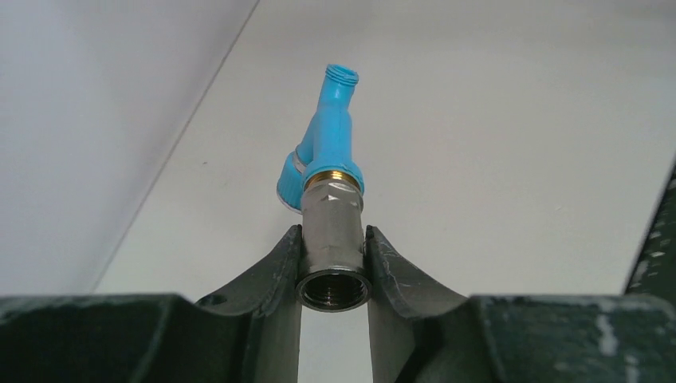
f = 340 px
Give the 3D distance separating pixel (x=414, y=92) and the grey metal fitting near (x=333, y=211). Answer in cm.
38.6 centimeters

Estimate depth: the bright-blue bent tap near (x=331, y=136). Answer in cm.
16.0 centimeters

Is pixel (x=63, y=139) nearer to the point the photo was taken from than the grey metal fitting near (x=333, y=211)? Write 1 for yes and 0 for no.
0

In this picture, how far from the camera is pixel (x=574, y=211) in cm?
34.2 centimeters

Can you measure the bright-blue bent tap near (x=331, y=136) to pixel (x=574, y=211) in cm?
30.4 centimeters

